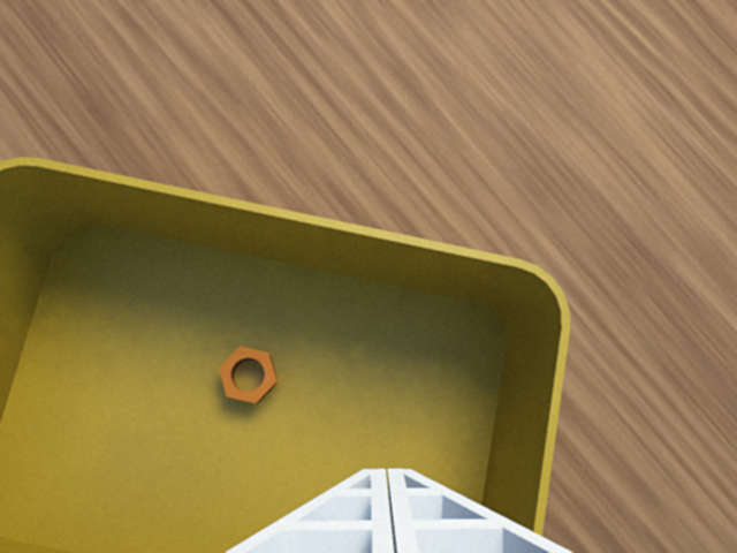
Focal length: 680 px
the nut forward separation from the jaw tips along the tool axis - 2.6 inches.
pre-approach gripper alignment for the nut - 1.8 inches to the left and 0.4 inches up.
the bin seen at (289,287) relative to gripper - 1.2 inches to the left, 1.3 inches up and 3.3 inches forward.
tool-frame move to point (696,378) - 4.3 inches to the right, 0.0 inches up and 3.4 inches forward.
